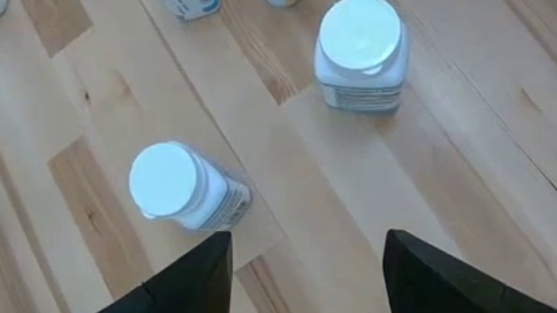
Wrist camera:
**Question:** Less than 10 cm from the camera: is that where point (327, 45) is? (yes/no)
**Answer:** no

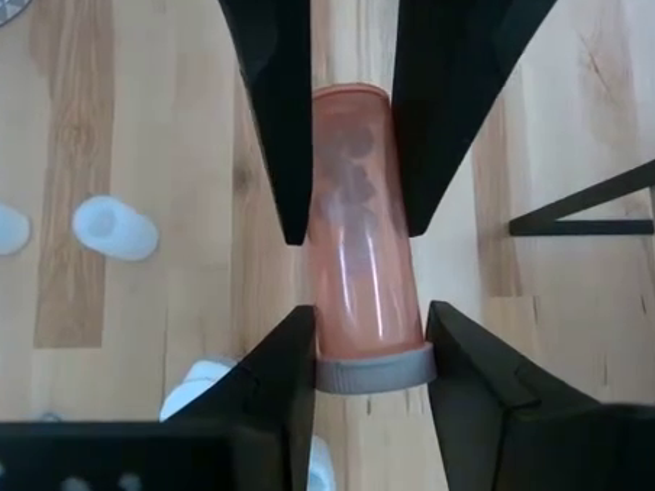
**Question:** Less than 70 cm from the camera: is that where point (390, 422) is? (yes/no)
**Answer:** yes

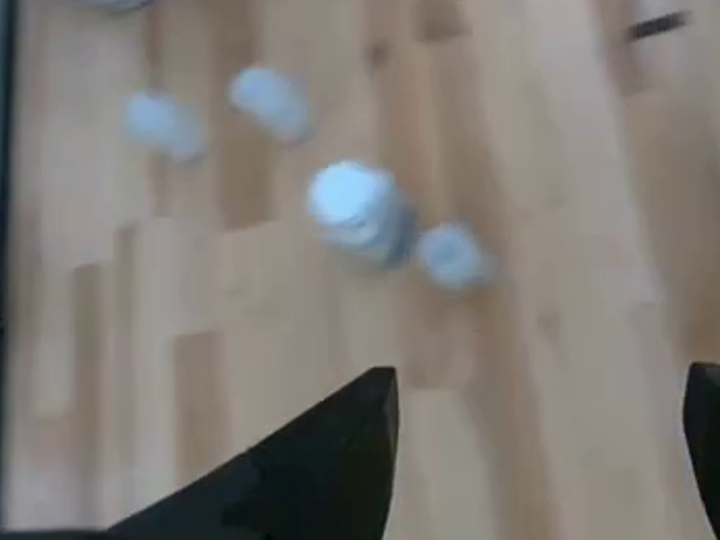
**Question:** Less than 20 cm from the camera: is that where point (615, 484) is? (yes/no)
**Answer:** no

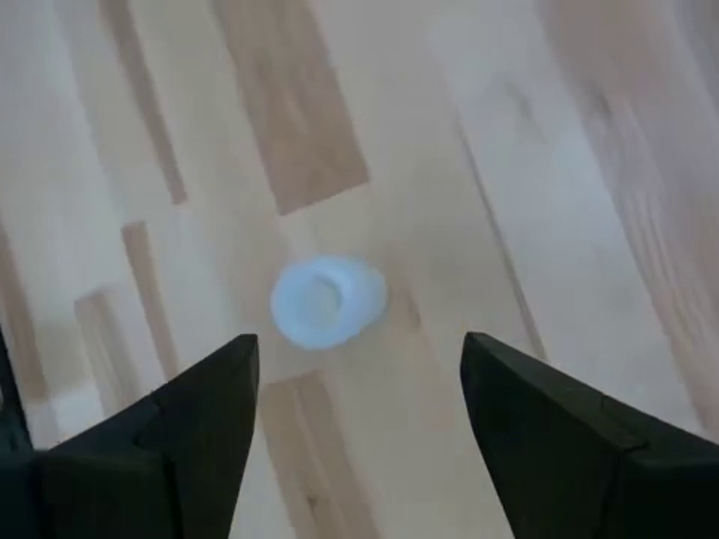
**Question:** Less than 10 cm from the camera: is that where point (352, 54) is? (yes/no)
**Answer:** no

